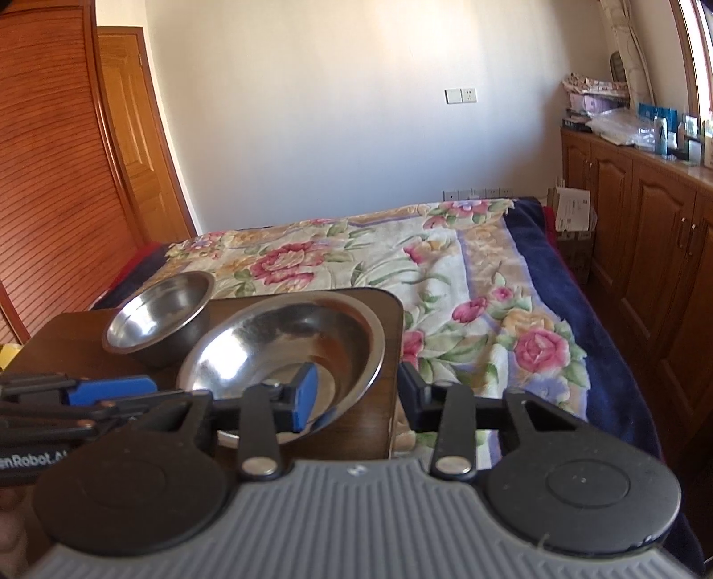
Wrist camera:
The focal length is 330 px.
Depth comparison of the point at (269, 126) and the floral bed at (446, 275): the farther is the point at (269, 126).
The real-world distance between the floral bed at (446, 275) and the point at (481, 219) is approximately 35 cm.
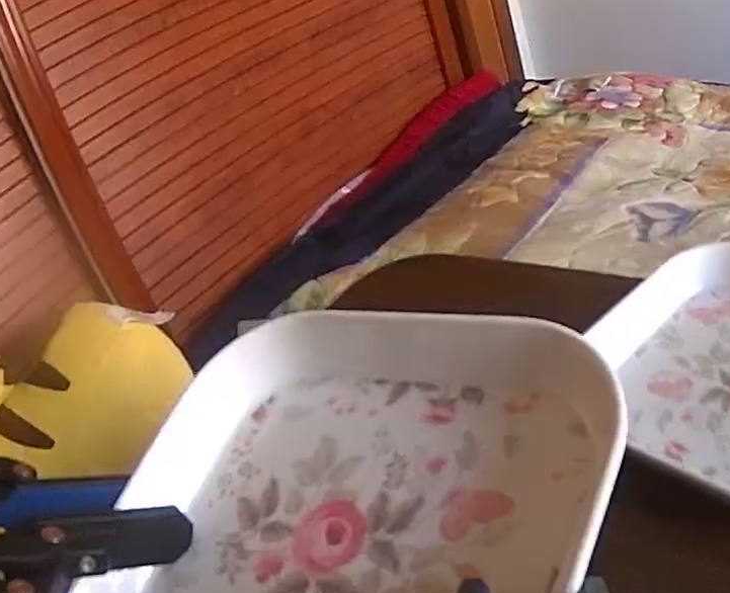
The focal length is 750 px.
Depth comparison of the wooden slatted door at (126, 8) and the yellow plush toy at (75, 374): the farther is the wooden slatted door.
The real-world distance between the point at (298, 458) and the yellow plush toy at (75, 374) is approximately 56 cm.
